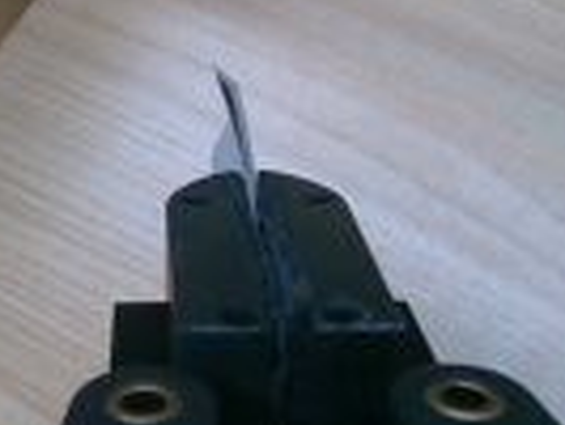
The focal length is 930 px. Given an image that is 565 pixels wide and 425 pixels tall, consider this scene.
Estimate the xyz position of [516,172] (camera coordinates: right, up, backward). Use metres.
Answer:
(0.050, 0.009, -0.208)

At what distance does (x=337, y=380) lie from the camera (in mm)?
80

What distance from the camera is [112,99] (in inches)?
8.51

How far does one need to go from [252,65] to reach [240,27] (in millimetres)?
12

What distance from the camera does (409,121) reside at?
21.3 centimetres

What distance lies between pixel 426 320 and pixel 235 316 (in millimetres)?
118

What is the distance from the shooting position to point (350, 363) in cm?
8.0

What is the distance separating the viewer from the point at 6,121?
214mm

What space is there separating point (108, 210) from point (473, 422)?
14.4 centimetres

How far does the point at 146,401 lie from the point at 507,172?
14.9cm

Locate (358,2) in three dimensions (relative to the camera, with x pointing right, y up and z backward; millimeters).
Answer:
(18, 51, -227)

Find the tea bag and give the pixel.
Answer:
(235,129)

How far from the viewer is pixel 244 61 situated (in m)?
0.220

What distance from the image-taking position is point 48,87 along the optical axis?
0.218 metres

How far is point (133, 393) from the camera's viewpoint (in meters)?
0.072
